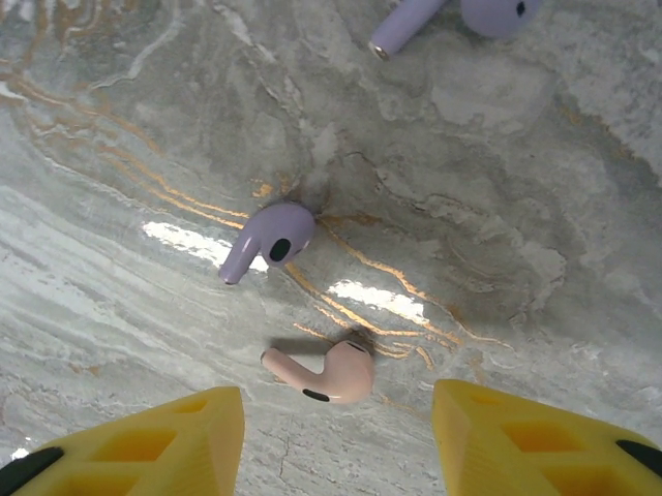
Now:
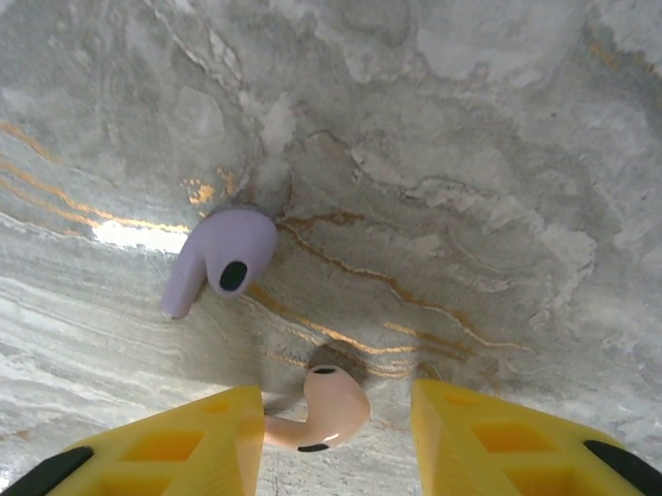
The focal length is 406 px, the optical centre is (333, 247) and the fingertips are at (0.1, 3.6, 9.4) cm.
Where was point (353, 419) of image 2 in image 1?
[358, 391]
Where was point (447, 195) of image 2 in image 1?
[447, 210]
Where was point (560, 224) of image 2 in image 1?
[536, 242]
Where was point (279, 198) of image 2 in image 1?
[319, 199]
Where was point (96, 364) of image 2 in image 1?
[160, 317]
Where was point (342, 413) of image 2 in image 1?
[350, 384]
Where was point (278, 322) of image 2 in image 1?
[307, 298]
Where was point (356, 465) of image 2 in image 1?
[356, 434]
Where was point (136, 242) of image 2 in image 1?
[208, 221]
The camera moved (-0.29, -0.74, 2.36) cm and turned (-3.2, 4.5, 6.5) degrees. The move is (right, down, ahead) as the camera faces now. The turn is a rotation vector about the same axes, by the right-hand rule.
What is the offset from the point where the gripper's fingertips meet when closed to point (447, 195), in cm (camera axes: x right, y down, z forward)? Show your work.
Same point in image 1: (447, 210)
Lens distortion: small
With the camera's turn undone = (447, 210) rotated by (3.2, -4.5, -6.5) degrees = (408, 177)
Disparity in x = 408 − 447 = -39 px
Pixels from centre = 408 − 333 = 75 px
Depth = (focal length × move right − pixels from centre × move ahead) ÷ disparity = (406 × (-0.29) − 75 × 2.36) ÷ (-39) = (-117.74 − 177) ÷ (-39) = -294.74 ÷ (-39) = 7.6 cm
Right of the camera = (x − centre x) × depth ÷ focal length = (447 − 333) × 7.6 ÷ 406 = 2.1 cm
Down from the camera = (y − centre y) × depth ÷ focal length = (195 − 247) × 7.6 ÷ 406 = -1.0 cm
From the fingertips = (right, down, depth) − fingertips = (2.1, -1.0, 7.6) − (0.1, 3.6, 9.4) = (2.0, -4.6, -1.8) cm
Between the fingers? no
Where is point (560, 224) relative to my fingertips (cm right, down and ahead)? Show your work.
Same point in image 1: (536, 242)
Lens distortion: small
With the camera's turn undone = (536, 242) rotated by (3.2, -4.5, -6.5) degrees = (495, 199)
Disparity in x = 495 − 560 = -65 px
Pixels from centre = 495 − 333 = 162 px
Depth = (focal length × move right − pixels from centre × move ahead) ÷ disparity = (406 × (-0.29) − 162 × 2.36) ÷ (-65) = (-117.74 − 382.32) ÷ (-65) = -500.06 ÷ (-65) = 7.7 cm
Right of the camera = (x − centre x) × depth ÷ focal length = (560 − 333) × 7.7 ÷ 406 = 4.3 cm
Down from the camera = (y − centre y) × depth ÷ focal length = (224 − 247) × 7.7 ÷ 406 = -0.4 cm
From the fingertips = (right, down, depth) − fingertips = (4.3, -0.4, 7.7) − (0.1, 3.6, 9.4) = (4.2, -4.0, -1.7) cm
Between the fingers? no
